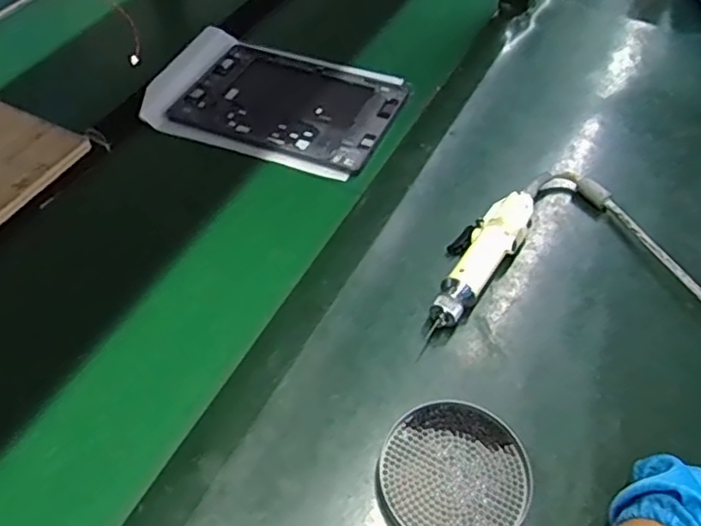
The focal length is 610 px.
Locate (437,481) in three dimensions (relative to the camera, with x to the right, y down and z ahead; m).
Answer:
(0.067, 0.168, 0.468)

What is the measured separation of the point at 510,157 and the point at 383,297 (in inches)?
9.68

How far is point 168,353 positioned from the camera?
557mm

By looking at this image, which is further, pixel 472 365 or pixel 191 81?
pixel 191 81

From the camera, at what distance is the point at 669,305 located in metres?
0.584

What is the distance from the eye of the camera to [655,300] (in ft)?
1.926

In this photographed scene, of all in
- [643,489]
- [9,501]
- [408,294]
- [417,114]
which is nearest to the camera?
[643,489]

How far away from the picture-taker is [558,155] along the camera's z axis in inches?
27.81

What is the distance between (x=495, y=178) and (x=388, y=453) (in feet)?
1.116

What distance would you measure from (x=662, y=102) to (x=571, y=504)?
547 millimetres

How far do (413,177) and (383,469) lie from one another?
1.053 ft

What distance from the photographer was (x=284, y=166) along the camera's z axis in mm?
700

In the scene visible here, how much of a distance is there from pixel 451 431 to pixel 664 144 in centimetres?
47.5

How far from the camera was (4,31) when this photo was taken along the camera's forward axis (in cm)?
109.6

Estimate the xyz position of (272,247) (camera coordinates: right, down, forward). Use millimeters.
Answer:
(-79, -16, 624)

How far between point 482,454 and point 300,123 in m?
0.438

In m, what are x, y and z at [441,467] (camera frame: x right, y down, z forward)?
(0.071, 0.159, 0.474)

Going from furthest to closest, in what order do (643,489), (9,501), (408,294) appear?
(408,294)
(9,501)
(643,489)

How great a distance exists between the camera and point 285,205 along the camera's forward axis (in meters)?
0.661

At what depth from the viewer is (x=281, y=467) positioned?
0.476 metres

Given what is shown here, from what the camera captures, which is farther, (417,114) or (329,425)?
(417,114)

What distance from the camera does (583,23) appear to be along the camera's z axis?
874mm

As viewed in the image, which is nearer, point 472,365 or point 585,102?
point 472,365
